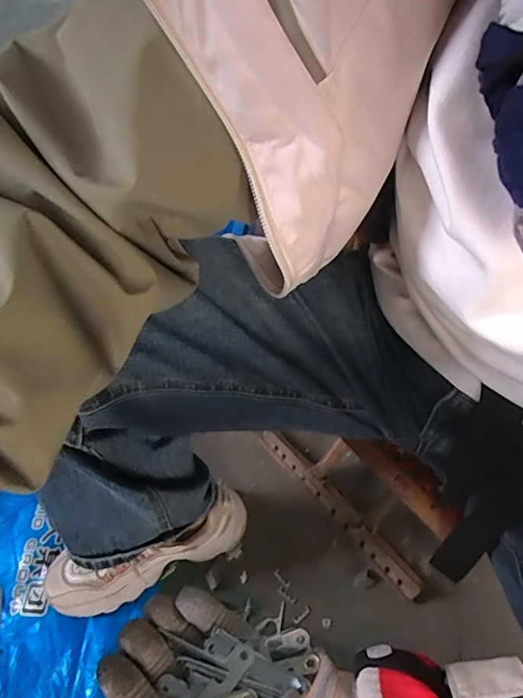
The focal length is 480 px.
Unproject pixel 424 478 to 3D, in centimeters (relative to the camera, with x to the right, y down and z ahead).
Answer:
(16.2, 12.8, 47.1)

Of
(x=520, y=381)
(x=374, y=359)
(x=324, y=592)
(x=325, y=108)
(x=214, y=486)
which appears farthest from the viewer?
(x=324, y=592)

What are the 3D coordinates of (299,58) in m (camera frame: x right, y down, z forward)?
(0.014, -0.102, 0.175)

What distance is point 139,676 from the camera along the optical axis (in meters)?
0.216

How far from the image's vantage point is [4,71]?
23.9 centimetres

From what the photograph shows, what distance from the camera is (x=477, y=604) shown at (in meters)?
0.626

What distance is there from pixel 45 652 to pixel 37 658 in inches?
0.42

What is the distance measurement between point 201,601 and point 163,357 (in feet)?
0.545

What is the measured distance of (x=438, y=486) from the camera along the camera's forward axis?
1.531 ft

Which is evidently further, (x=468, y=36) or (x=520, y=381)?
(x=520, y=381)

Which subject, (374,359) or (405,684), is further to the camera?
(374,359)

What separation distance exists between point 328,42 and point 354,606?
0.627 metres

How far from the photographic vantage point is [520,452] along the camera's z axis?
34.9cm

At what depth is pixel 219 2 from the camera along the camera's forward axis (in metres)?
0.172

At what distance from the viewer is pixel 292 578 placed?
0.631 m

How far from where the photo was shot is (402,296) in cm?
38.7

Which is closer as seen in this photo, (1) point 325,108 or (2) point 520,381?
(1) point 325,108

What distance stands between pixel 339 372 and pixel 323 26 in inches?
10.98

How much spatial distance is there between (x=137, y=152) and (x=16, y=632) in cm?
62.7

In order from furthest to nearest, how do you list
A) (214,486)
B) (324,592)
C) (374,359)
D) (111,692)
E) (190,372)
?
(324,592) > (214,486) > (374,359) > (190,372) > (111,692)

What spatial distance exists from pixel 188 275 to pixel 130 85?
124 millimetres

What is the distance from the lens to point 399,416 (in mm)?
411

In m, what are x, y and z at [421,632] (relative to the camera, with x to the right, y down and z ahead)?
(0.207, 0.365, 0.604)
